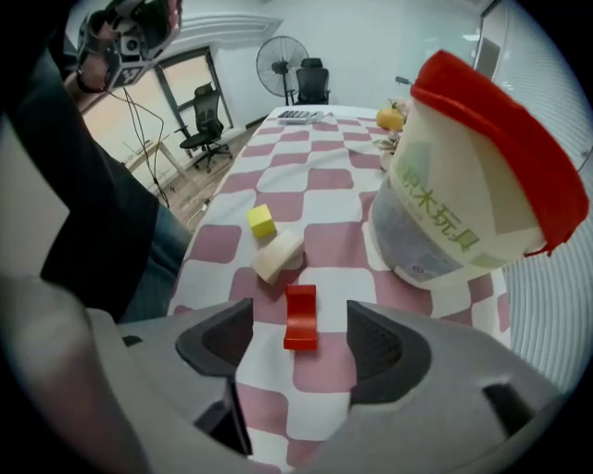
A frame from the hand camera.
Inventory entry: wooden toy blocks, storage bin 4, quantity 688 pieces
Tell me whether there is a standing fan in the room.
Yes, there is a standing fan in the background.
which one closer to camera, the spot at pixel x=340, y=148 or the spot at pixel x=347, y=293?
Should be the spot at pixel x=347, y=293.
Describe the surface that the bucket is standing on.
A pink and white checked tablecloth
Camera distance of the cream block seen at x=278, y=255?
I'd estimate 5.8 inches.
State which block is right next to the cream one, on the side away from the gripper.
The yellow block
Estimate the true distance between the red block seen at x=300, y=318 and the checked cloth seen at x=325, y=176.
I get 9.1 inches.
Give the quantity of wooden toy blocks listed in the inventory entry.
688 pieces
